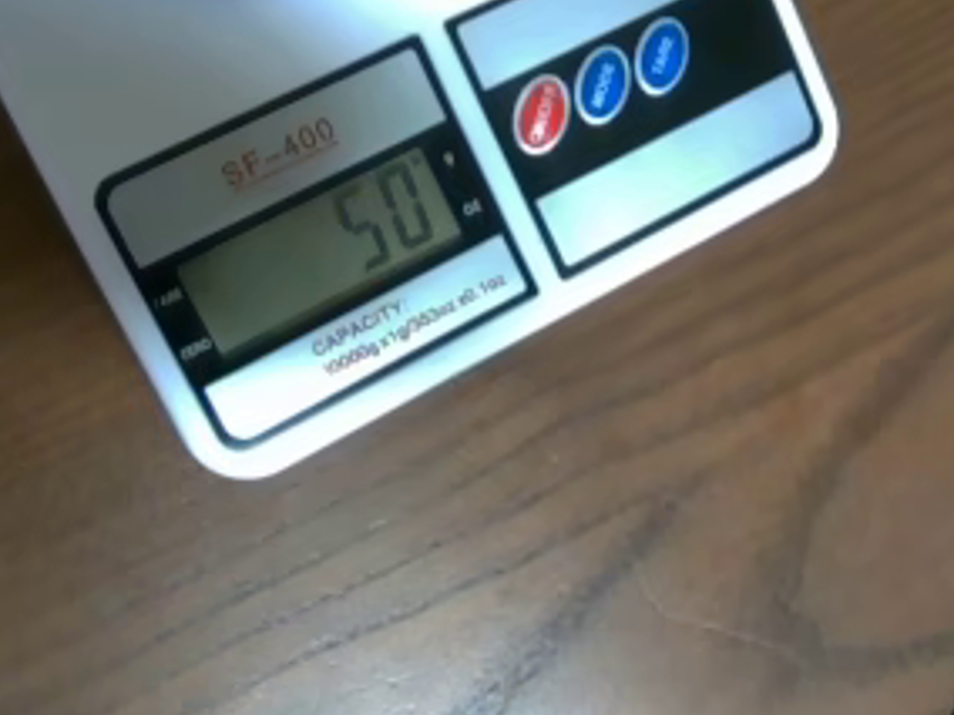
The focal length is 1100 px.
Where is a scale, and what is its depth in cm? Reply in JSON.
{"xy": [408, 85], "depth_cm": 20.7}
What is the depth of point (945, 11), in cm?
25.9
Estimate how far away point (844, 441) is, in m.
0.246
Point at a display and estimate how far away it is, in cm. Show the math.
Position in the image: (304, 263)
Endpoints: (202, 314), (442, 194)
Size in pixels = √((442 − 202)² + (314 − 194)²) = 268 px
Physical size ≈ 5.0 cm
Distance from the camera = focal length × physical size ÷ size in pixels = 1100 × 5.0 ÷ 268 = 20.5 cm
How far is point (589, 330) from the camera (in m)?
0.235
